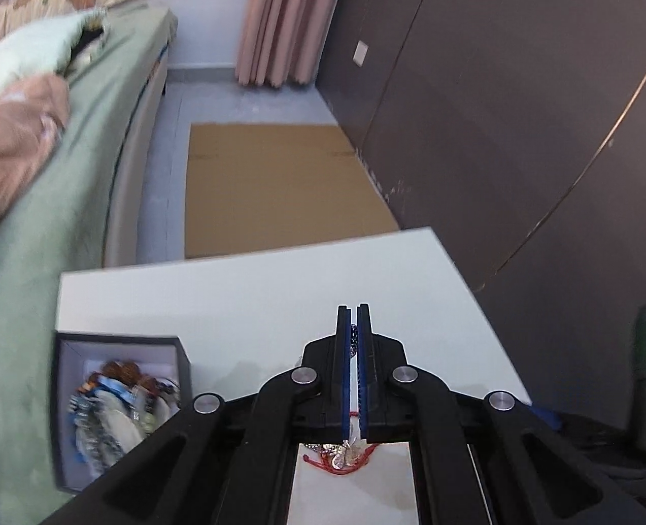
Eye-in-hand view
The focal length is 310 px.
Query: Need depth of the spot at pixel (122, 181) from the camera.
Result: Maybe 0.56 m.
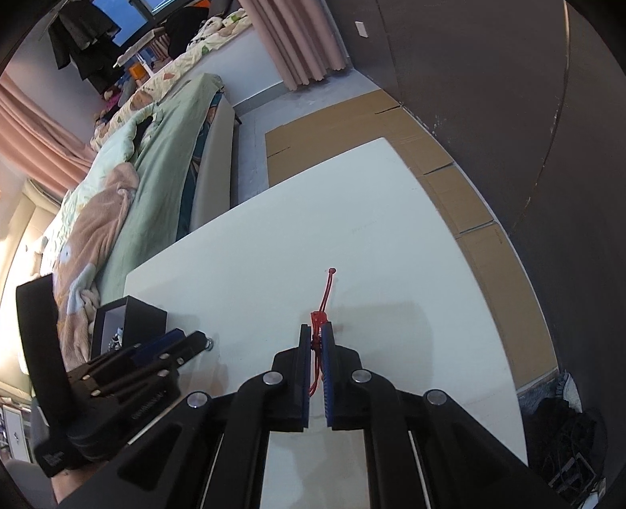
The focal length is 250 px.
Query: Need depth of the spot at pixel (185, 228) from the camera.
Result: Maybe 0.58 m.
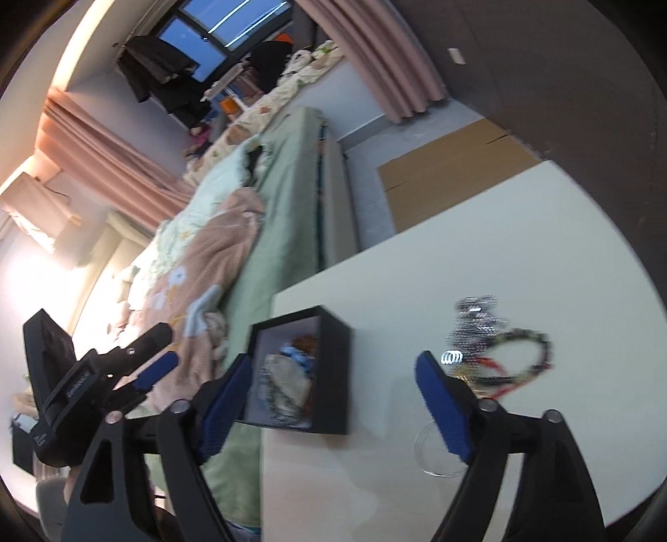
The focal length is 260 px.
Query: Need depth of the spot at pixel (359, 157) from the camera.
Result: Maybe 1.45 m.
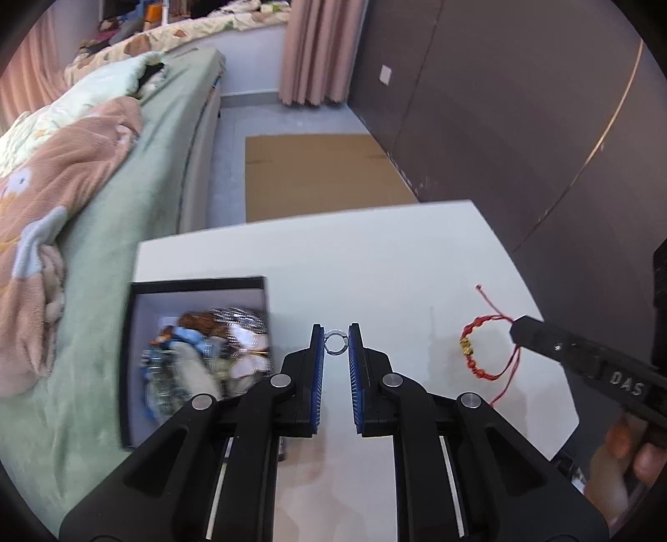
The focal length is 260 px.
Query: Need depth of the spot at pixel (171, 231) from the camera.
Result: Maybe 0.36 m.
